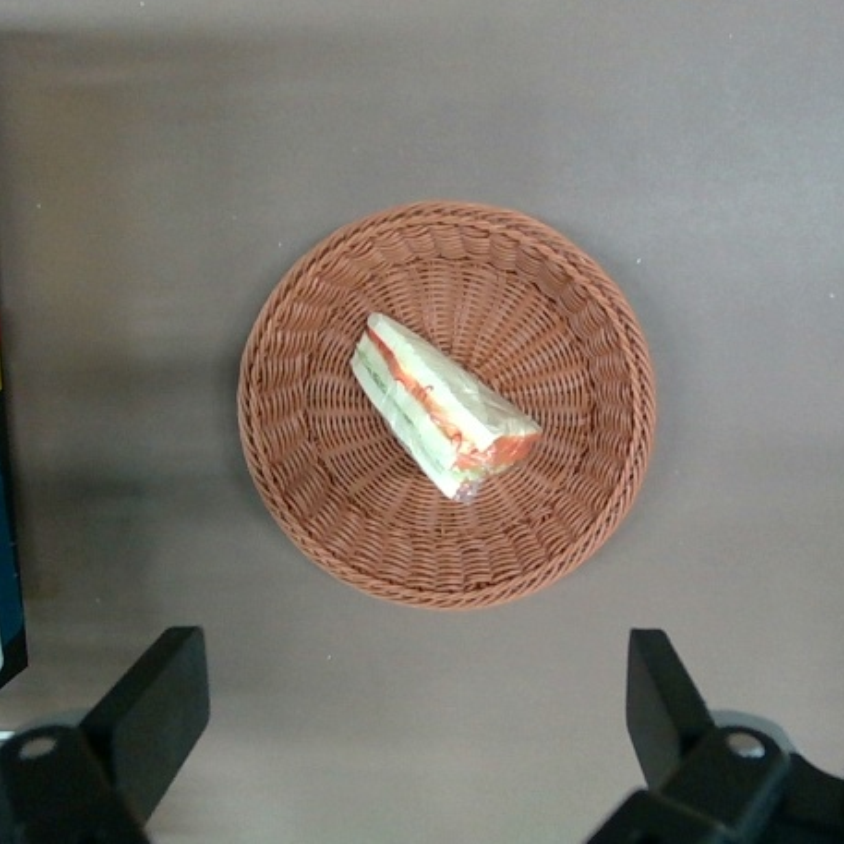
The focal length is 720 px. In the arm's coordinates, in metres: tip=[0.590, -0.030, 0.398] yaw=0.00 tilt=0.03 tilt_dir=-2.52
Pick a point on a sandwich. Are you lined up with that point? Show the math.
Sandwich: pixel (440, 409)
Where the gripper would land: (466, 409)
Gap right in the picture ≈ -0.016 m
Gap up in the picture ≈ -0.001 m
Picture right, in the arm's axes = (cos(yaw), sin(yaw)) = (cos(0.00), sin(0.00)) = (1.000, 0.000)
Picture up, in the arm's axes = (-sin(yaw), cos(yaw)) = (0.000, 1.000)
Move = gap right * picture right + gap up * picture up = -0.016 * (1.000, 0.000) + (-0.001) * (0.000, 1.000) = (-0.016, -0.001) m
Target = tip + move = (0.590, -0.030) + (-0.016, -0.001) = (0.574, -0.031) m
Length of the move = sqrt((-0.016)^2 + (-0.001)^2) = 0.016 m
Lined up (within 0.02 m)? 0.016 < 0.02, so yes
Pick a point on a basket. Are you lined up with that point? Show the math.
Basket: pixel (305, 495)
Where the gripper would land: (466, 409)
Gap right in the picture ≈ -0.125 m
Gap up in the picture ≈ -0.081 m
Picture right, in the arm's axes = (cos(yaw), sin(yaw)) = (cos(0.00), sin(0.00)) = (1.000, 0.000)
Picture up, in the arm's axes = (-sin(yaw), cos(yaw)) = (0.000, 1.000)
Move = gap right * picture right + gap up * picture up = -0.125 * (1.000, 0.000) + (-0.081) * (0.000, 1.000) = (-0.125, -0.081) m
Target = tip + move = (0.590, -0.030) + (-0.125, -0.081) = (0.465, -0.111) m
Length of the move = sqrt((-0.125)^2 + (-0.081)^2) = 0.149 m
Lined up (within 0.02 m)? 0.149 >= 0.02, so no
